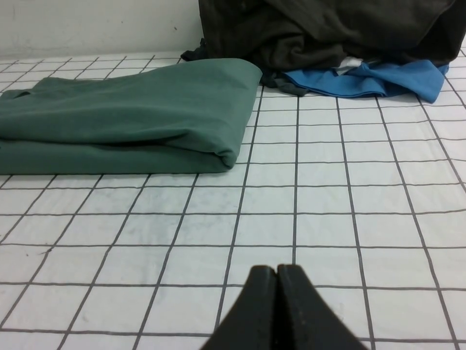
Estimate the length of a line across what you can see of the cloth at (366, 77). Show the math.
Physical size ≈ 19.4 cm
Edge pixels: (285, 73), (443, 82)
Size in pixels = √((443 − 285)² + (82 − 73)²) = 158 px
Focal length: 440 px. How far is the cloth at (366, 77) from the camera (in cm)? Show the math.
Depth = focal length × physical size / size in pixels = 440 × 19.4 / 158 = 54.0 cm
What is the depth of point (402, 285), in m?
0.30
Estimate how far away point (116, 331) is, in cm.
28.6
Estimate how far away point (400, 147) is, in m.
0.45
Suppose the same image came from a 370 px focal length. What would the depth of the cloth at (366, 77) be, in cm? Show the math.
Depth = focal length × physical size / size in pixels = 370 × 19.4 / 158 = 45.4 cm
